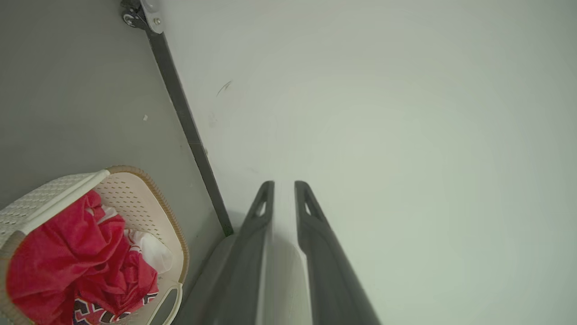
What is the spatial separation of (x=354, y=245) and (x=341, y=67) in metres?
0.594

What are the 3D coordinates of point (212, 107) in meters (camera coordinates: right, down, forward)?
(-0.205, -0.135, 0.604)

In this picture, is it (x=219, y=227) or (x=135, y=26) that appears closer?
(x=135, y=26)

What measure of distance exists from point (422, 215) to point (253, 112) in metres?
0.583

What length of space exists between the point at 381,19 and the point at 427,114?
0.779ft

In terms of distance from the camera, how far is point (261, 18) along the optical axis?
473mm

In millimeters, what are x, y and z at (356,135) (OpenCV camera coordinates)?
(179, -55, 571)

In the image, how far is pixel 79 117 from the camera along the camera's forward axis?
383mm

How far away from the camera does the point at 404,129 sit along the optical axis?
537mm

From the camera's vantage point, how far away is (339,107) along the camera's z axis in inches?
21.36

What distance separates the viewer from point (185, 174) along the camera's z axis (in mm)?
661

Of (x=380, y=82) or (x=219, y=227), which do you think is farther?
(x=219, y=227)

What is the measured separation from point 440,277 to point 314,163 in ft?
2.100

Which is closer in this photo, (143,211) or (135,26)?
(143,211)

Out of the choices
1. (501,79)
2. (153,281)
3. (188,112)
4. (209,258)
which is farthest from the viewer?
(209,258)

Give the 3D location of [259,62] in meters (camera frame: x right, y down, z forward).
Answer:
(-0.066, -0.225, 0.521)

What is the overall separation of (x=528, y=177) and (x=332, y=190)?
0.503 metres

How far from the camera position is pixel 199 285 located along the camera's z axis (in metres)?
0.647

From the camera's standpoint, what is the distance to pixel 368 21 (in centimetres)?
44.1

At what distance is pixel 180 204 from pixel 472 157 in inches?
31.34

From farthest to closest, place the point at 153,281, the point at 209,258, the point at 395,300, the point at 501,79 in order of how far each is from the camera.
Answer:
the point at 395,300 → the point at 209,258 → the point at 501,79 → the point at 153,281

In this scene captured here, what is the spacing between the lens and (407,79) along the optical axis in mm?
479

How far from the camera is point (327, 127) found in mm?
574
